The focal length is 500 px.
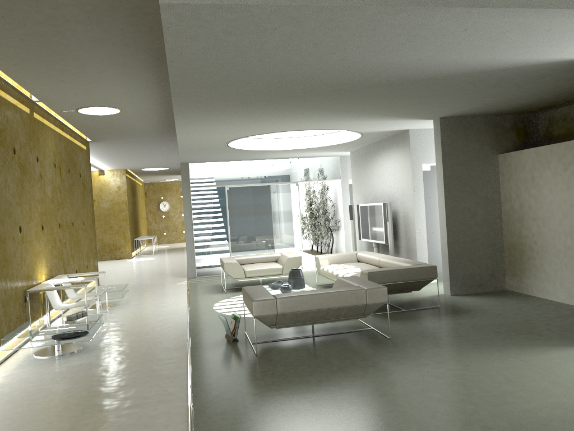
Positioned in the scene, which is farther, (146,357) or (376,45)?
(146,357)

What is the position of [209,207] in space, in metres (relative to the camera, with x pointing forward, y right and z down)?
(11.79, -1.84, -0.19)

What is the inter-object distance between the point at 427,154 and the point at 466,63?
163 inches

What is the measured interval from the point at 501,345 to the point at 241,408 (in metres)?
2.72

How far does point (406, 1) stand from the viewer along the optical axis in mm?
3101

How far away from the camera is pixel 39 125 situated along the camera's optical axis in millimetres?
7546

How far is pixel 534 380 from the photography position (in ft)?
13.0

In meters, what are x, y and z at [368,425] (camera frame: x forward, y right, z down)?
(3.36, 0.55, 1.41)

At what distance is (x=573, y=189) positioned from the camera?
20.5 feet

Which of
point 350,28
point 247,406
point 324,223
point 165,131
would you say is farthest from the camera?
point 324,223

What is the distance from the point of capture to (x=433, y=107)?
6.63 m

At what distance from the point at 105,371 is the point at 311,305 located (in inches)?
85.2

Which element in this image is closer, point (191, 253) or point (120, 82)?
point (120, 82)

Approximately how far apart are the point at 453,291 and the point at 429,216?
168 cm

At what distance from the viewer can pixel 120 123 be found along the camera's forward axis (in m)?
9.46

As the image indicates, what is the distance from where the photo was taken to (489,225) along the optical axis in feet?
25.2

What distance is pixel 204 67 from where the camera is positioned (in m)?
4.11

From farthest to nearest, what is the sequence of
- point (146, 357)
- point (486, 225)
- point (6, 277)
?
point (486, 225)
point (6, 277)
point (146, 357)

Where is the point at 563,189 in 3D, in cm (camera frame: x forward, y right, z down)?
(643, 357, -34)

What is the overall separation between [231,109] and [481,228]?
14.1 feet

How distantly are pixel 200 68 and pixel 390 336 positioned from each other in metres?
3.45

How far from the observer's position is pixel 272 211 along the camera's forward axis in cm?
1205
